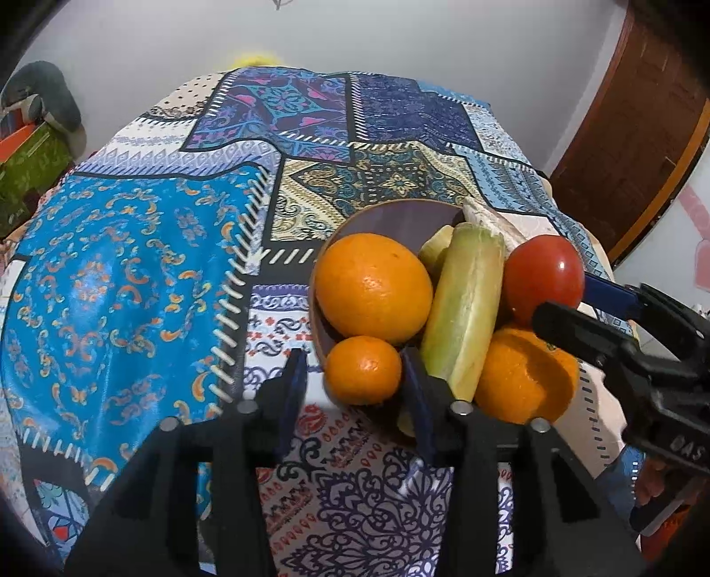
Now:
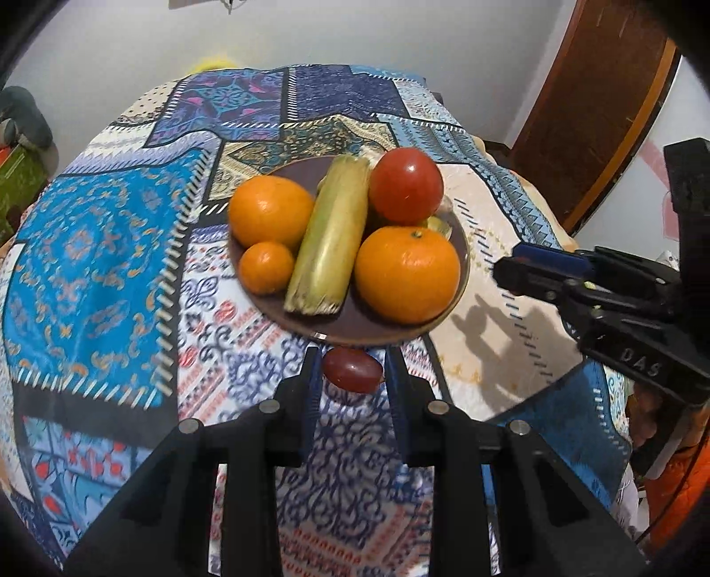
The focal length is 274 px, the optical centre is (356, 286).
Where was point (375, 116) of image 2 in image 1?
[451, 146]
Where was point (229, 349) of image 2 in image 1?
[319, 469]
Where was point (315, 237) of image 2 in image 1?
[447, 347]
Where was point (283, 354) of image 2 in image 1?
[384, 470]
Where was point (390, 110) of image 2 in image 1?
[464, 141]
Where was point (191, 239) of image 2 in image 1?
[253, 301]
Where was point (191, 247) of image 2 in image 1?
[253, 314]
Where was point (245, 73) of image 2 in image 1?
[301, 73]
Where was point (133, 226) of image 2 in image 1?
[166, 264]
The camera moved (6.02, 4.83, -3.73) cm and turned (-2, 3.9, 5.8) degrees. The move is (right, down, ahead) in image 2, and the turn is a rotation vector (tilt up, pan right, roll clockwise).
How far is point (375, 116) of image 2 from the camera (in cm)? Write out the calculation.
In image 1: (451, 146)
Lens distortion: too large to triangulate
Estimated depth ≈ 37.2 cm
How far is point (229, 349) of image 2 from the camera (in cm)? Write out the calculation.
In image 1: (319, 469)
Lens distortion: too large to triangulate
Estimated depth ≈ 15.2 cm
